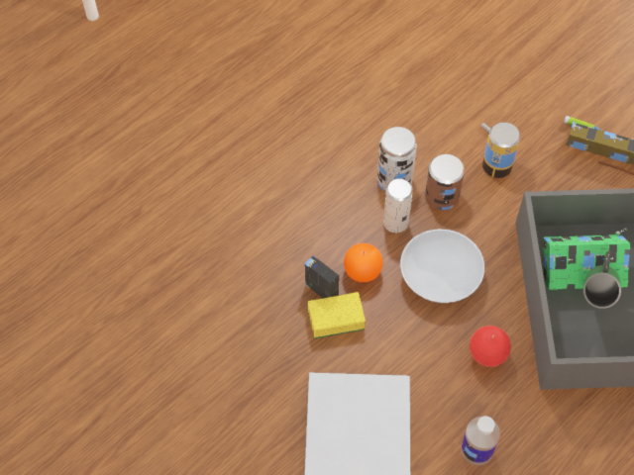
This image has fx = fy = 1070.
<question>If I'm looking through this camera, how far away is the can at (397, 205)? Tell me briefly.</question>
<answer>Looks like 7.1 feet.</answer>
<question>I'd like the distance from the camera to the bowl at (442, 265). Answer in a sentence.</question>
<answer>It's about 7.3 feet away.</answer>
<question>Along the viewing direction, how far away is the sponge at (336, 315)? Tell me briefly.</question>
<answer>Roughly 7.0 feet from the viewpoint.</answer>
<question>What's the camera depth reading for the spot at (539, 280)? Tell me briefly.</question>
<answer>Looks like 6.8 feet.</answer>
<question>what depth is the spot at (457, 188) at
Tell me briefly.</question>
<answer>7.3 feet or so.</answer>
